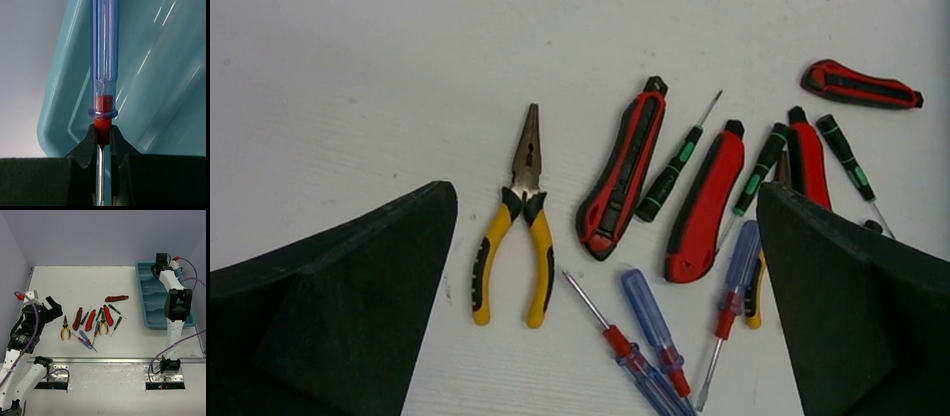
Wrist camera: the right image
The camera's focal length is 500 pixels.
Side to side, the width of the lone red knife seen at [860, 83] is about 3.2 centimeters.
